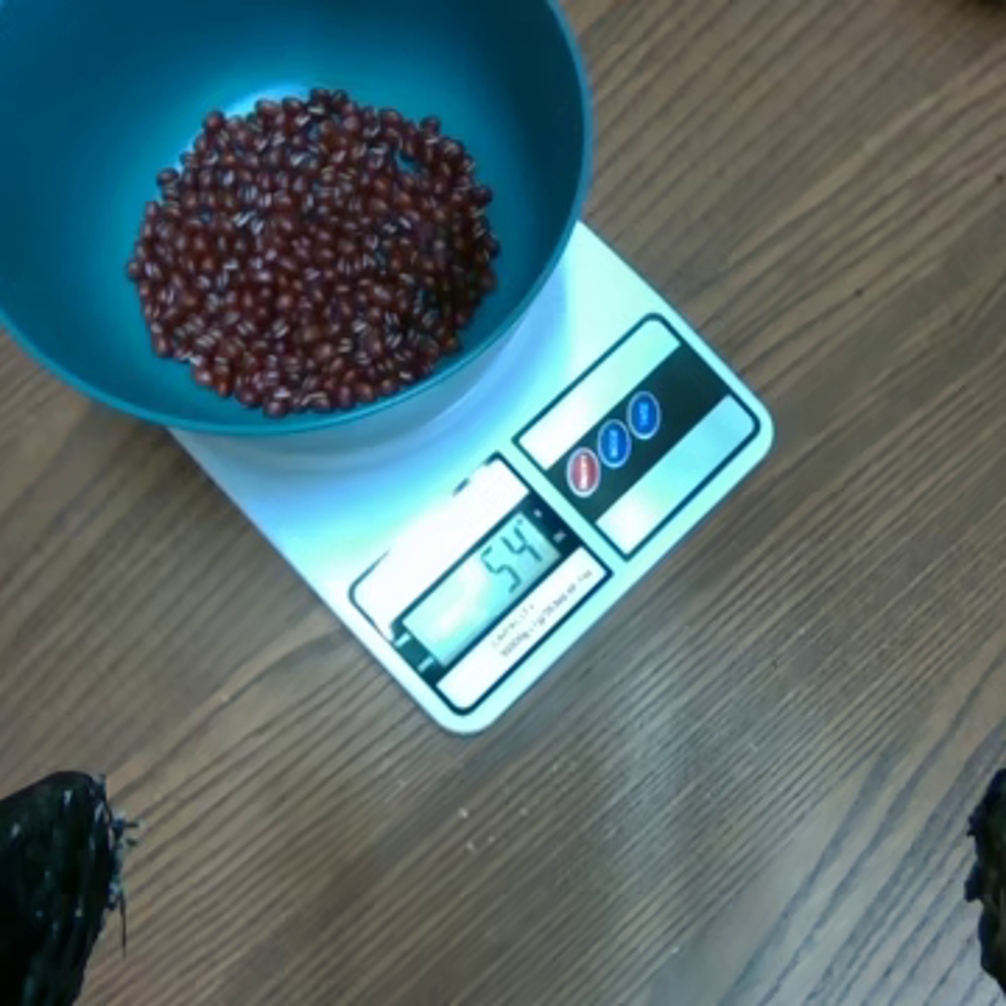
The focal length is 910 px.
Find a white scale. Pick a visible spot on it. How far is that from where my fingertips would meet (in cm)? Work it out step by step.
Where the fingertips would meet: pixel (547, 826), depth ≈ 9.5 cm
White scale: pixel (476, 515), depth ≈ 29.7 cm
Ahead = object depth - fingertip depth = 29.7 - 9.5 = 20.2 cm
Right of the fingertips ≈ -2.5 cm
Down from the fingertips ≈ -3.0 cm
Distance = √(ahead² + right² + down²) = √(20.2² + (-2.5)² + (-3.0)²) = 20.6 cm
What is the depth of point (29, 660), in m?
0.304
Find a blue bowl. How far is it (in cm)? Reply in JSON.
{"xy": [90, 85], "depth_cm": 26.8}
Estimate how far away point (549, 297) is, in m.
0.311
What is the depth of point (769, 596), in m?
0.315
